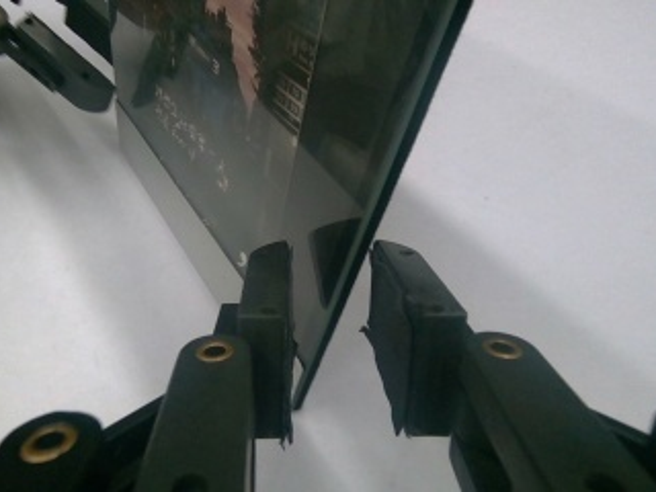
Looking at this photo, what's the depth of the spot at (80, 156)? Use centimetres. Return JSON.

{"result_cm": 21.2}

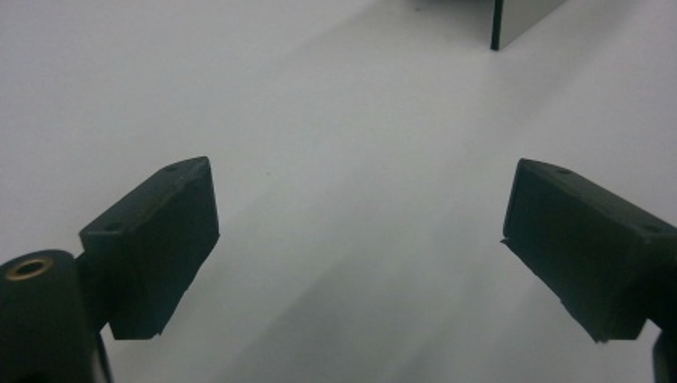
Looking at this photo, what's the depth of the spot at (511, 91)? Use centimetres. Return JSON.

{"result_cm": 18.5}

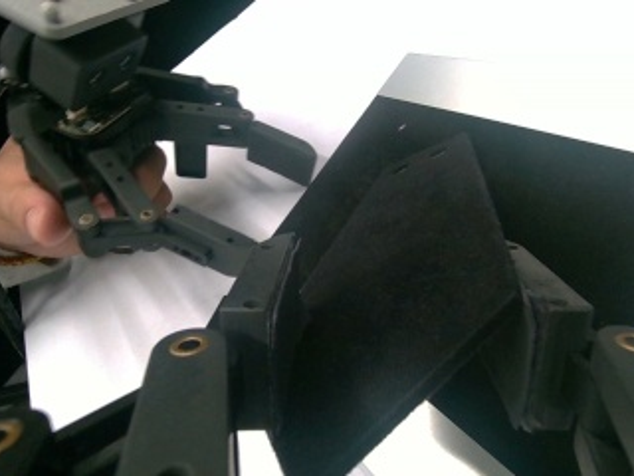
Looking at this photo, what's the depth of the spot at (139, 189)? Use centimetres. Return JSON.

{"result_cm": 18.6}

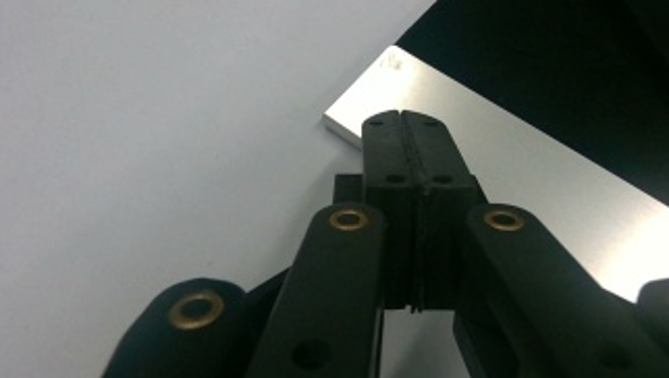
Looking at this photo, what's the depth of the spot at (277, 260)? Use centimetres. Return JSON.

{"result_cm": 10.4}

